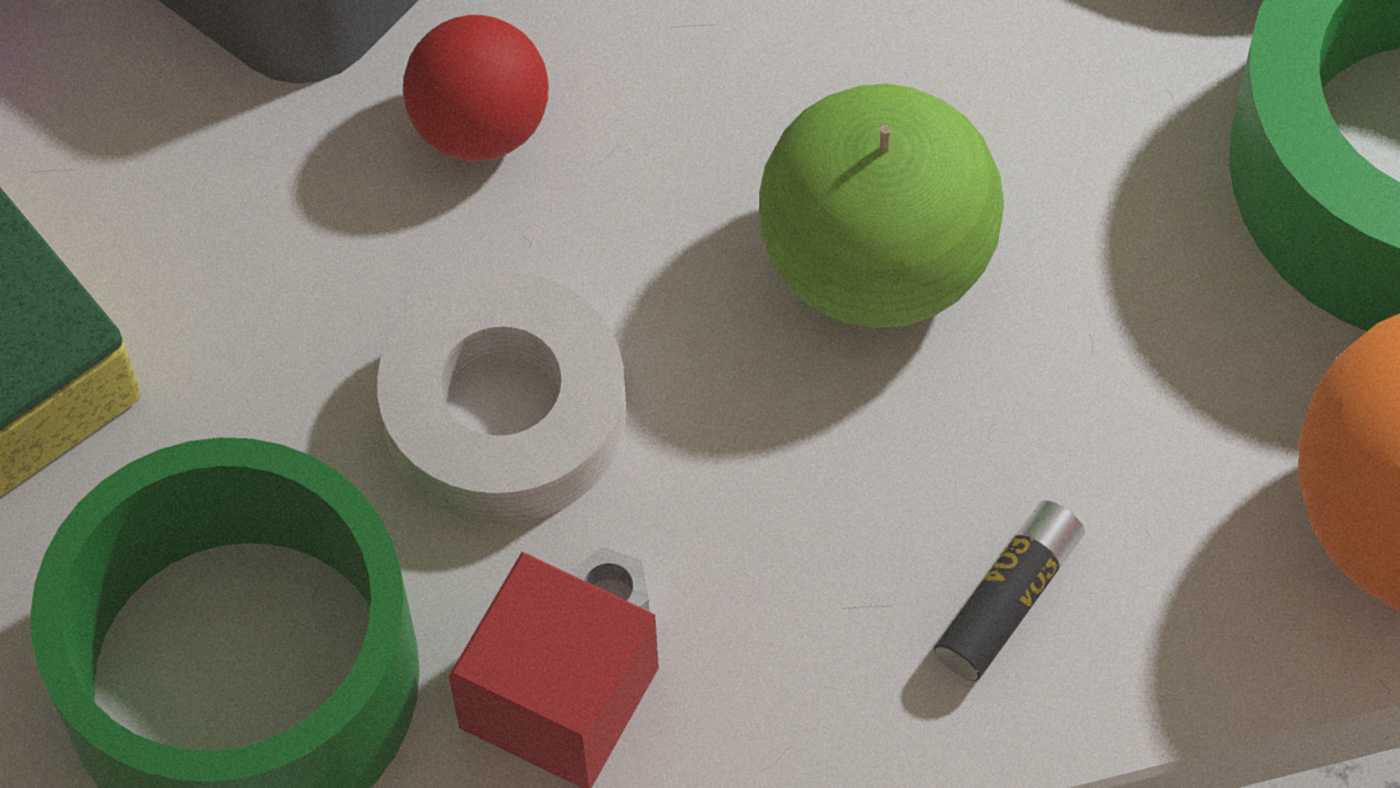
- Along the viewing direction, how far away is the spot at pixel (235, 378)?
[1] 98.3 centimetres [2] 56.7 centimetres
- 1
- What depth would a depth sensor at the camera report for the battery @ (1009, 590)?
[1] 93.7 centimetres [2] 61.0 centimetres
- 1
- Can you measure the cube @ (555, 670) to the ball @ (475, 88)?
[1] 5.5 centimetres [2] 9.6 centimetres [3] 16.9 centimetres [4] 3.1 centimetres
- 3
- If you measured straight from the battery @ (1009, 590) to the spot at pixel (773, 103) with a ruler, what would you get?
[1] 16.5 centimetres [2] 33.7 centimetres
- 1
- Between the spot at pixel (443, 182) and the spot at pixel (813, 468), what's the distance?
[1] 13.3 centimetres [2] 3.1 centimetres [3] 6.4 centimetres
- 1
- Depth to the spot at pixel (813, 468), please.
[1] 96.9 centimetres [2] 48.1 centimetres
- 1
- I need to know if the ball @ (475, 88) is closer than 70 centimetres to the camera.
[1] No [2] Yes
- 1
